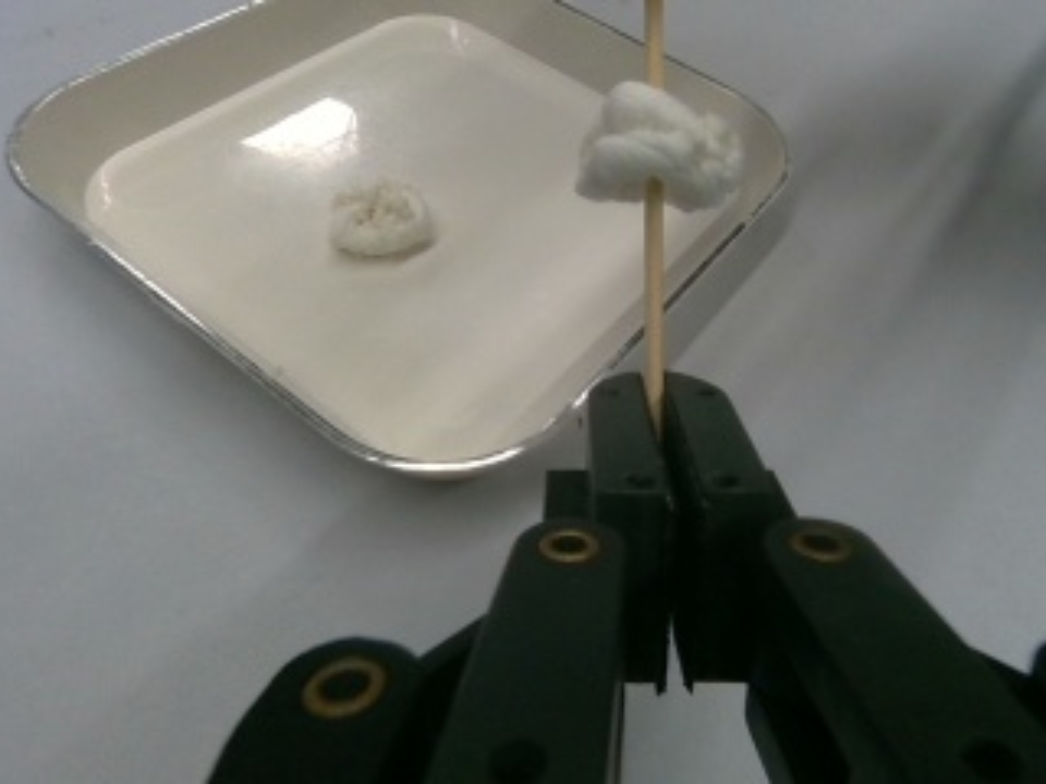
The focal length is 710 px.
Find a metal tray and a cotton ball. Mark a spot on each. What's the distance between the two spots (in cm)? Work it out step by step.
Metal tray: at (442, 351), depth ≈ 16.1 cm
Cotton ball: at (380, 217), depth ≈ 16.9 cm
Offset in the image plane ≈ 3.6 cm
Depth offset = 16.9 - 16.1 = 0.8 cm
Straight-line distance = √(offset in the image plane² + depth offset²) = √(3.6² + 0.8²) = 3.7 cm
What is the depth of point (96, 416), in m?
0.144
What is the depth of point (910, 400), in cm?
17.2
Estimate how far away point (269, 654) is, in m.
0.123
